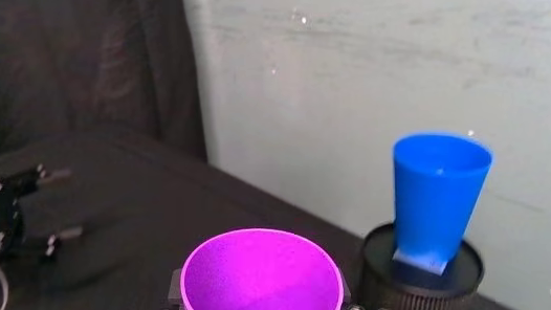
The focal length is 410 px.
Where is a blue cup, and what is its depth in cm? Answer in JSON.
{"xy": [433, 181], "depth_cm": 26.6}
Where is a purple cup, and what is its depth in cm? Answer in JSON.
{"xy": [263, 289], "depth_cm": 16.5}
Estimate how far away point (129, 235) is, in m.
0.524
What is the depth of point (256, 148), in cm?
102.4
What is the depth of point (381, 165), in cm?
74.7
